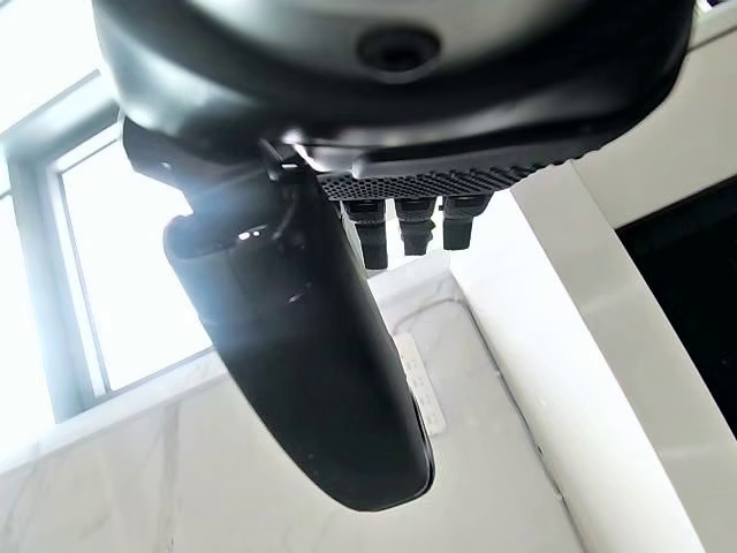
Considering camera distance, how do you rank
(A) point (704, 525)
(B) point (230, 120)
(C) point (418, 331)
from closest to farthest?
(B) point (230, 120)
(A) point (704, 525)
(C) point (418, 331)

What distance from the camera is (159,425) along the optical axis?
34.61 inches

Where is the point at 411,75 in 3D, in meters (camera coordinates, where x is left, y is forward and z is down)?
(-0.006, 0.046, -0.028)

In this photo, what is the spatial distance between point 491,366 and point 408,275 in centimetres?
26.3

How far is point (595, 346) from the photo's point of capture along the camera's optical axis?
0.25 meters

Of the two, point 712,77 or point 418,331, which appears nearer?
point 712,77

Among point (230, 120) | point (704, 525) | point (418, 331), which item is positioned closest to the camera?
point (230, 120)

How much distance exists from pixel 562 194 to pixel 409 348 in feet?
1.82

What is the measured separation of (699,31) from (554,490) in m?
0.71

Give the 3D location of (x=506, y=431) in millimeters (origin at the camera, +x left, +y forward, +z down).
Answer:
(-278, 695, 287)

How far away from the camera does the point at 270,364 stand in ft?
0.21

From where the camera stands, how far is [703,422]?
219 millimetres

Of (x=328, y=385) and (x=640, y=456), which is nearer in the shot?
(x=328, y=385)

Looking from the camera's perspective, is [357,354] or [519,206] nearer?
[357,354]

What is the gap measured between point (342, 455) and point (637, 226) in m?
0.30

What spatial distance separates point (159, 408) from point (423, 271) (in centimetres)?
75.0

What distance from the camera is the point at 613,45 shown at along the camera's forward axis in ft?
0.14

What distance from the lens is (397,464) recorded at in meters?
0.08

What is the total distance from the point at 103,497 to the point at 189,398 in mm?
368

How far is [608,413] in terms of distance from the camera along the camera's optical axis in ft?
0.95

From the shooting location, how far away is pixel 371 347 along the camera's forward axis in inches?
2.78

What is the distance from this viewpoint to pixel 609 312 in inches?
9.48

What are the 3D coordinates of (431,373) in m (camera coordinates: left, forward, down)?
(-0.138, 0.748, 0.185)
